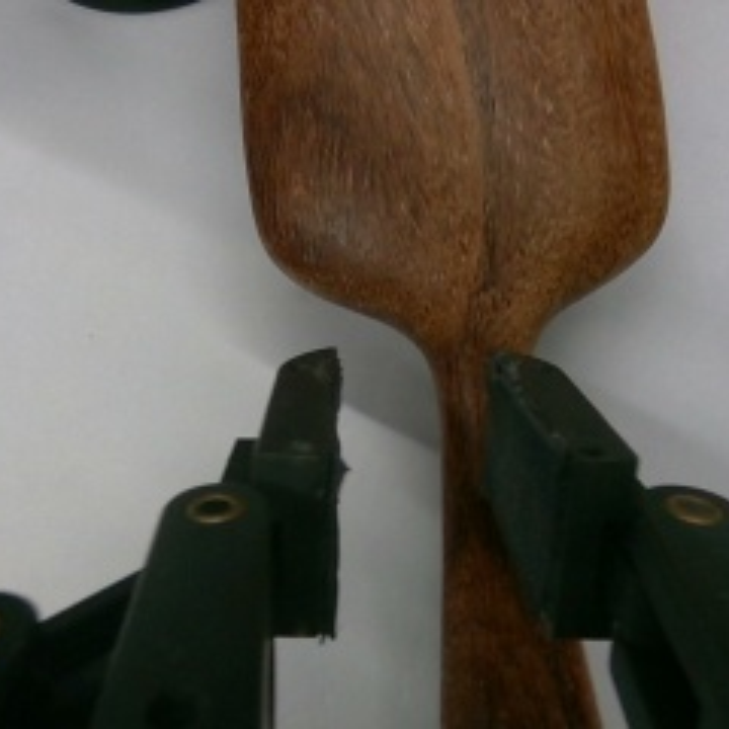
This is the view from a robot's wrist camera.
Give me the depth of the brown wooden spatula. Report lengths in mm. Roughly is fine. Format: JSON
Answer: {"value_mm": 119}
